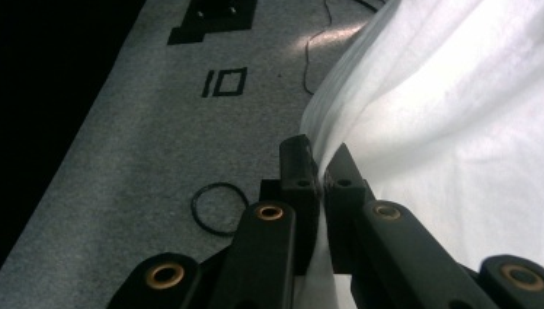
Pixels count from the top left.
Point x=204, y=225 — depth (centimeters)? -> Its depth is about 82 centimeters.
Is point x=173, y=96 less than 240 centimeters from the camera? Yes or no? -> yes
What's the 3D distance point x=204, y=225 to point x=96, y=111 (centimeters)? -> Looks like 64 centimeters.
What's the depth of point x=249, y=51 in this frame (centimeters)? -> Close to 111 centimeters.
